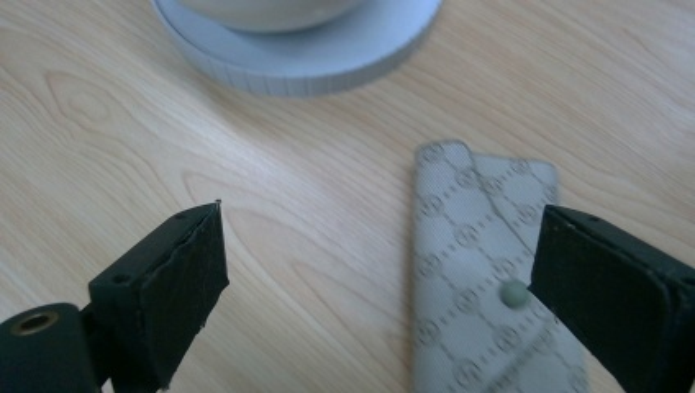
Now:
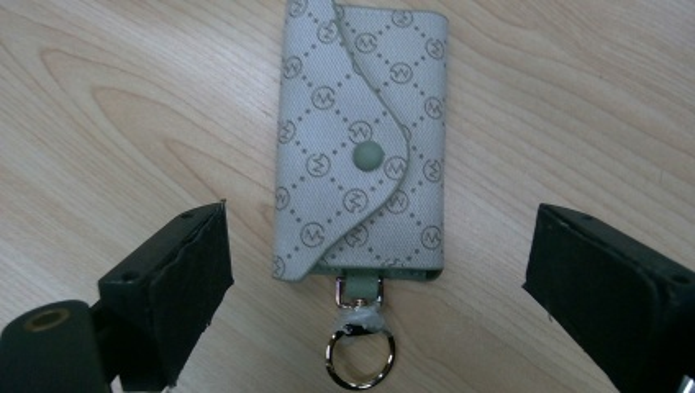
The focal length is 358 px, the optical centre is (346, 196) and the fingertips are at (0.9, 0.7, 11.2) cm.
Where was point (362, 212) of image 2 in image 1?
[515, 351]
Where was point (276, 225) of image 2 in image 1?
[423, 360]
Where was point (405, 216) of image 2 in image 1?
[553, 357]
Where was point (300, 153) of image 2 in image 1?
[448, 288]
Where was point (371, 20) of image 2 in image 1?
[493, 167]
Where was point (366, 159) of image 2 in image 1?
[514, 298]
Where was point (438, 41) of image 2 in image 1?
[553, 187]
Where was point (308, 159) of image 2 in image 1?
[457, 295]
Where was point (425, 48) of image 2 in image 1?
[544, 193]
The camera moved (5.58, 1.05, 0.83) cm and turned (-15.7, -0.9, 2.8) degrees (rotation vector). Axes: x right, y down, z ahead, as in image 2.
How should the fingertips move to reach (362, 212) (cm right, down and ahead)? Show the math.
In image 1: (515, 351)
Lens distortion: small
With the camera's turn undone = (515, 351) rotated by (15.7, 0.9, -2.8) degrees = (514, 237)
Parallax in x = 514 - 362 = 152 px
Pixels from centre = 514 - 346 = 168 px
Depth = (focal length × move right - pixels from centre × move ahead) / parallax = (358 × 5.58 - 168 × 0.83) / 152 = (1997.64 - 139.44) / 152 = 1858.2 / 152 = 12.2 cm
Right of the camera = (x - centre x) × depth / focal length = (362 - 346) × 12.2 / 358 = 0.5 cm
Down from the camera = (y - centre y) × depth / focal length = (212 - 196) × 12.2 / 358 = 0.5 cm
From the fingertips = (right, down, depth) - fingertips = (0.5, 0.5, 12.2) - (0.9, 0.7, 11.2) = (-0.4, -0.2, 1.0) cm
Between the fingers? maybe
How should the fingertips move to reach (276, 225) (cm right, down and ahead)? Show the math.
In image 1: (423, 360)
Lens distortion: small
With the camera's turn undone = (423, 360) rotated by (15.7, 0.9, -2.8) degrees = (428, 249)
Parallax in x = 428 - 276 = 152 px
Pixels from centre = 428 - 346 = 82 px
Depth = (focal length × move right - pixels from centre × move ahead) / parallax = (358 × 5.58 - 82 × 0.83) / 152 = (1997.64 - 68.06) / 152 = 1929.58 / 152 = 12.7 cm
Right of the camera = (x - centre x) × depth / focal length = (276 - 346) × 12.7 / 358 = -2.5 cm
Down from the camera = (y - centre y) × depth / focal length = (225 - 196) × 12.7 / 358 = 1.0 cm
From the fingertips = (right, down, depth) - fingertips = (-2.5, 1.0, 12.7) - (0.9, 0.7, 11.2) = (-3.4, 0.3, 1.5) cm
Between the fingers? maybe
